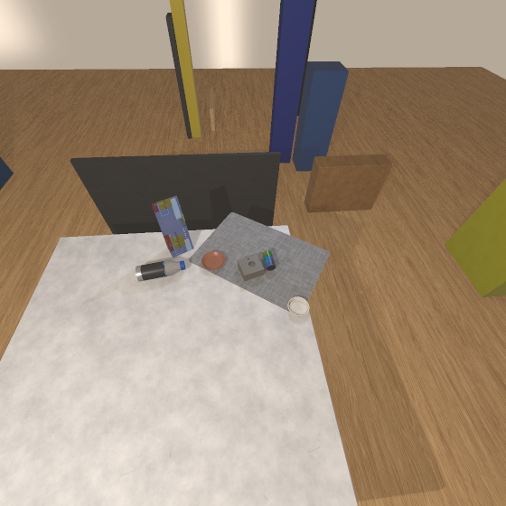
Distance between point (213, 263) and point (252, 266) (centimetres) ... 13.4
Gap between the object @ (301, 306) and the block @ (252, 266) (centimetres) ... 12.3
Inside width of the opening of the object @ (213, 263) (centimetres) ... 7.8
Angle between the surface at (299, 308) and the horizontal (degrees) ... 0
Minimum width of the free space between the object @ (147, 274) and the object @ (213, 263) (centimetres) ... 5.4
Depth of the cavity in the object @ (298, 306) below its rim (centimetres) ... 1.0
